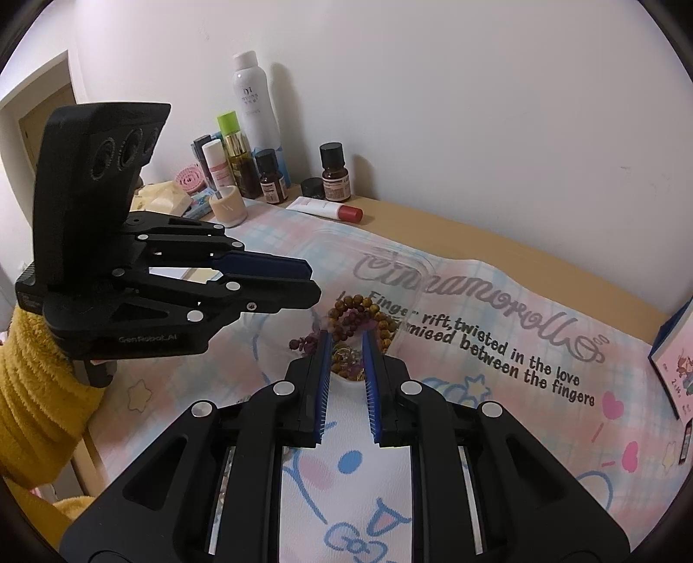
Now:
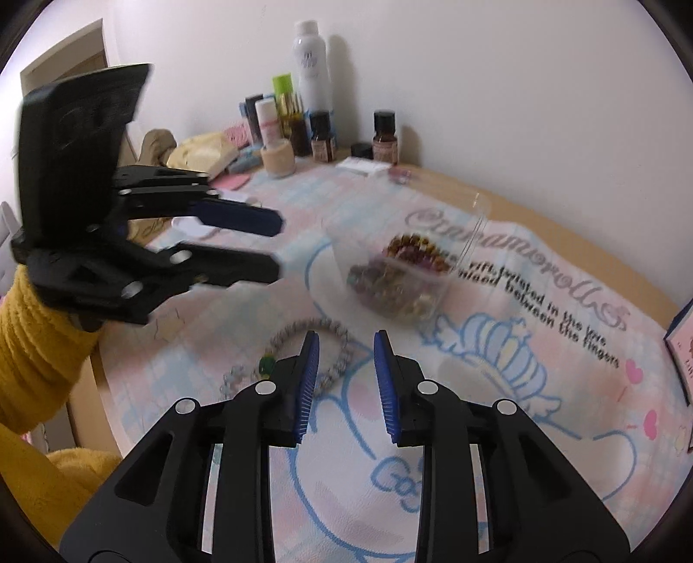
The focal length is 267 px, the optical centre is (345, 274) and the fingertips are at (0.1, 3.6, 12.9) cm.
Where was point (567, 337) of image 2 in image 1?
[533, 385]
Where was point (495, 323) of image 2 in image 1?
[448, 387]
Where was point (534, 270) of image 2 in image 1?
[497, 314]
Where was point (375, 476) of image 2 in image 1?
[328, 538]
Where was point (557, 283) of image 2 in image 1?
[523, 323]
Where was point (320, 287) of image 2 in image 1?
[268, 358]
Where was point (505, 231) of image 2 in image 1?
[464, 273]
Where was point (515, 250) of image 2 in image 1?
[474, 295]
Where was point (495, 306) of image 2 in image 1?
[449, 367]
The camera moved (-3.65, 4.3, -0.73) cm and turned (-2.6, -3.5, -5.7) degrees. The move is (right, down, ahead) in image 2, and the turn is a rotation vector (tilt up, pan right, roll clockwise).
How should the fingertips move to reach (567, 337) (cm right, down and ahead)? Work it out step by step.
Match in image 1: (533, 385)
Lens distortion: too large to triangulate
Depth by eye ~ 16.0 cm
Right of the camera ~ 18.5 cm
Down from the camera ~ 5.2 cm
Offset = (right, down, depth) - fingertips = (18.5, 5.2, 16.0) - (0.1, 3.6, 12.9) = (18.4, 1.6, 3.1) cm
Is that point where the fingertips would close? no
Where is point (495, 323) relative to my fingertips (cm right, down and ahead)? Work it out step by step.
Match in image 1: (448, 387)
Lens distortion: too large to triangulate
Depth by eye ~ 17.2 cm
Right of the camera ~ 11.1 cm
Down from the camera ~ 3.6 cm
Offset = (right, down, depth) - fingertips = (11.1, 3.6, 17.2) - (0.1, 3.6, 12.9) = (11.0, 0.0, 4.3) cm
Is that point where the fingertips would close? no
